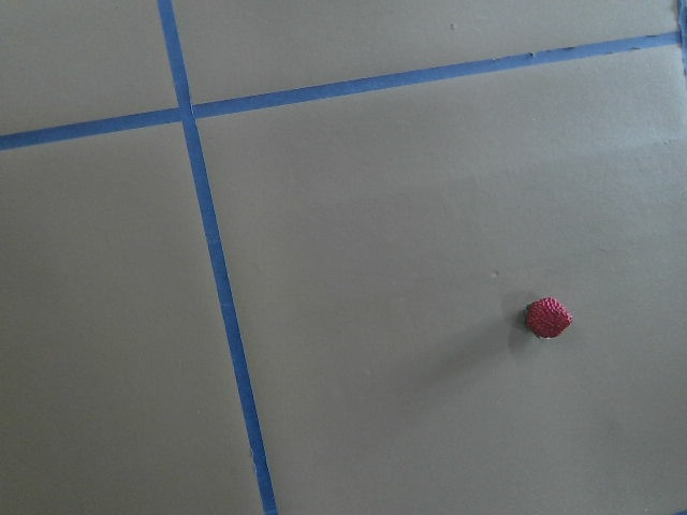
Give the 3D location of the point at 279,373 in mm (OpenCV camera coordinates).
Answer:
(-47, 83, 365)

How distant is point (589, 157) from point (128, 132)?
1.135 ft

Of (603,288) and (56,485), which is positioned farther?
(603,288)

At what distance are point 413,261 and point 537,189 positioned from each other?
0.11 meters

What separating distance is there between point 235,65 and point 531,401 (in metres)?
0.34

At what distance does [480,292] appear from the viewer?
15.09 inches

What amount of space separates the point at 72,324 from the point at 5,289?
0.162 feet

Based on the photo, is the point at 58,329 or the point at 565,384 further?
the point at 565,384

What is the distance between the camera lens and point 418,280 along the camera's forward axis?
1.236ft

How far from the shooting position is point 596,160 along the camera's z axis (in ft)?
1.29

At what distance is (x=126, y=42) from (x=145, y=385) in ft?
0.79

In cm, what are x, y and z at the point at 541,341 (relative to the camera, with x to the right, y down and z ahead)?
(15.5, 6.4, 39.1)

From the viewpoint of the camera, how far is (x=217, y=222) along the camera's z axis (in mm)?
356

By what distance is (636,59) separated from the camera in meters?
0.40

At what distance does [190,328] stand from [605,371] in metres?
0.32

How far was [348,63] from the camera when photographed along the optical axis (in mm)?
365

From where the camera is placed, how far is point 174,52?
13.73 inches

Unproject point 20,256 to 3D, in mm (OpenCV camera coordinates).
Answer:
(-220, -2, 339)

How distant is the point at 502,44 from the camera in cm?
38.1

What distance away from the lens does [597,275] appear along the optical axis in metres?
0.40

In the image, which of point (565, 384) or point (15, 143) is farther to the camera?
point (565, 384)
